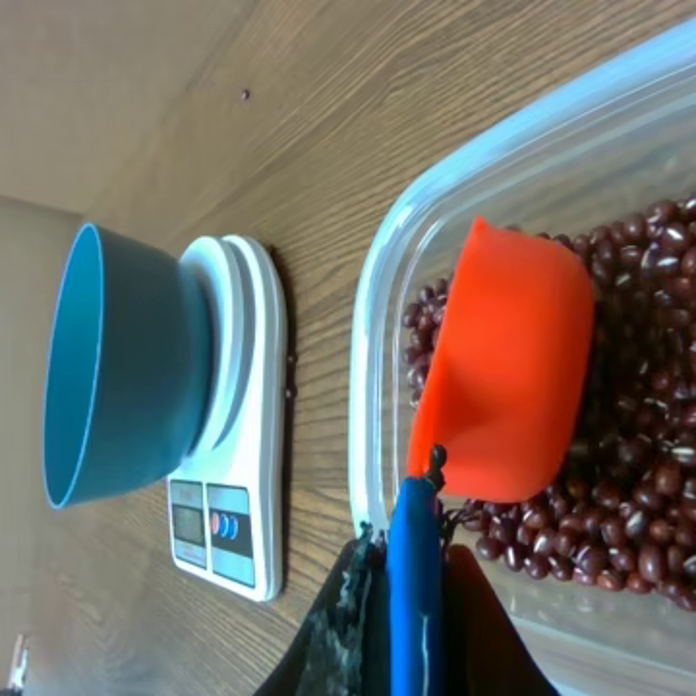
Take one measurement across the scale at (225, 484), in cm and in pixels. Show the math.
Real size ~ 21.1 cm
Edges: (224, 586), (230, 236)
Size in pixels = sqrt((230 - 224)**2 + (586 - 236)**2) = 350 px
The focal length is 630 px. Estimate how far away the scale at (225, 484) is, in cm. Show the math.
Depth = focal length * real size / size in pixels = 630 * 21.1 / 350 = 38.0 cm
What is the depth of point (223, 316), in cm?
35.9
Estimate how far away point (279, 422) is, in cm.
35.4
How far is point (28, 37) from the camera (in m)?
0.57
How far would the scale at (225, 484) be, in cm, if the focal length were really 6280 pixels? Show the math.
Depth = focal length * real size / size in pixels = 6280 * 21.1 / 350 = 378.6 cm
